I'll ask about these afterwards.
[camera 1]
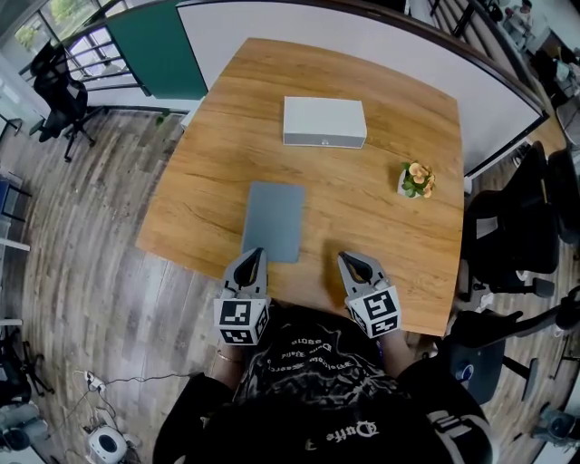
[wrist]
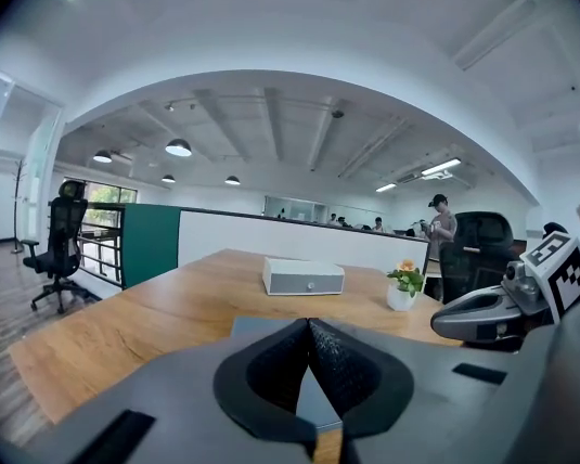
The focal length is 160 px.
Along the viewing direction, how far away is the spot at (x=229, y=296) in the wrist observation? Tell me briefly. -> Estimated at 0.40 m.
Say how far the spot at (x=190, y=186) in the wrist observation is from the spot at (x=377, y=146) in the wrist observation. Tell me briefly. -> It comes to 6.20 m.
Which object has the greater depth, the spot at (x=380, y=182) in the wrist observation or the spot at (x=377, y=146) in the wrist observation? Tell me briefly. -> That would be the spot at (x=380, y=182) in the wrist observation.
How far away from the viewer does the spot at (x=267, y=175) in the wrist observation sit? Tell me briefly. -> The spot at (x=267, y=175) in the wrist observation sits about 5.58 m away.
